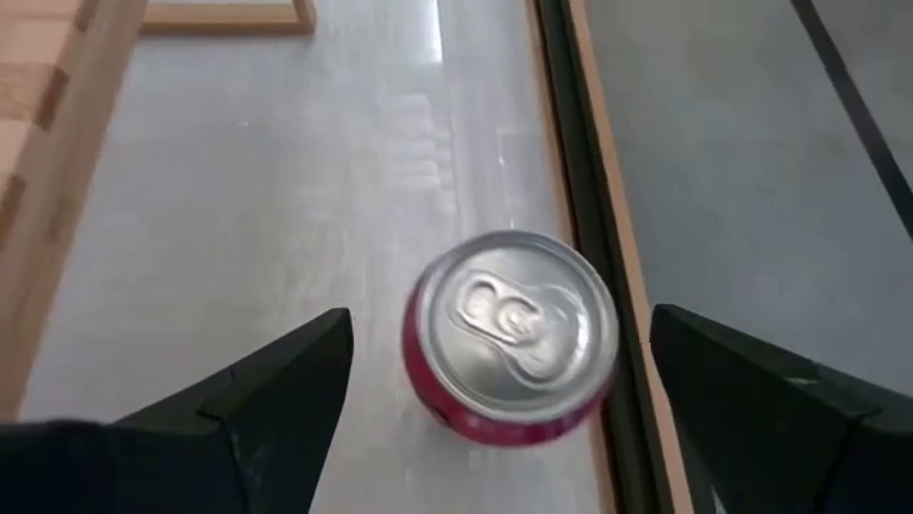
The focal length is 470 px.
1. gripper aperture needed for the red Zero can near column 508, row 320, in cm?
Probably around 6.2 centimetres.
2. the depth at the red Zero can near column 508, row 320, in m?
It's roughly 0.135 metres from the lens.
